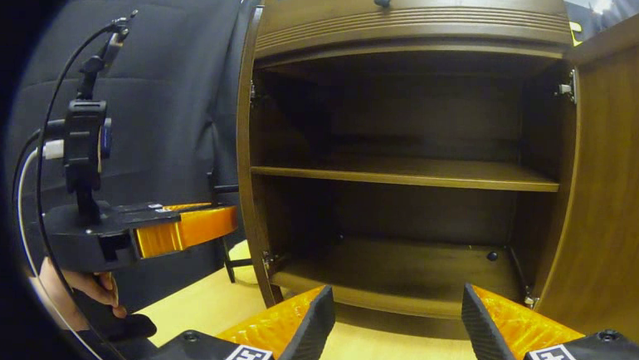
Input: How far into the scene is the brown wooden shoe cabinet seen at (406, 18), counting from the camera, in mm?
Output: Around 300 millimetres.
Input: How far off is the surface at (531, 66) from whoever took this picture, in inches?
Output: I'd estimate 11.6 inches.
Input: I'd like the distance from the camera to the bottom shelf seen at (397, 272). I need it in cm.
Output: The depth is 54.1 centimetres.
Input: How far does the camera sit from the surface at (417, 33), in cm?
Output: Looks like 29.6 centimetres.
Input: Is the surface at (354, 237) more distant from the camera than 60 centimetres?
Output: yes
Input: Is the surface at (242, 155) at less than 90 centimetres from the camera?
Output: yes
